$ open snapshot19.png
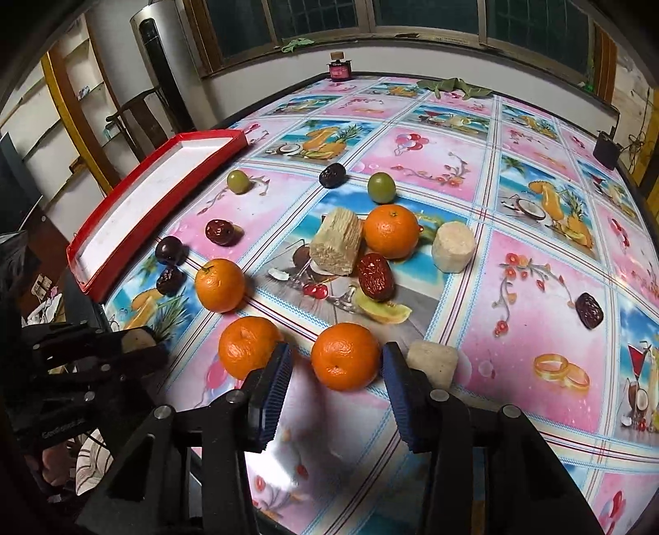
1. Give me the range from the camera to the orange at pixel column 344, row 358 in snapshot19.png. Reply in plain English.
Maybe 0.108 m.
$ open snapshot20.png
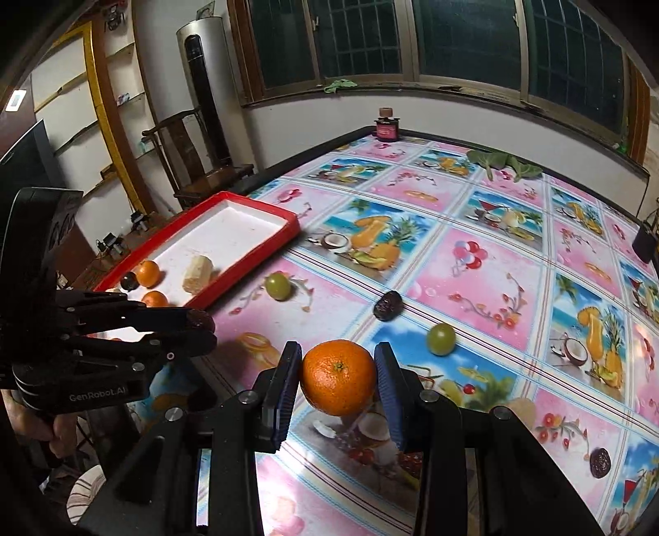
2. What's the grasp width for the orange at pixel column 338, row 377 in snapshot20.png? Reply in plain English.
0.033 m or so.
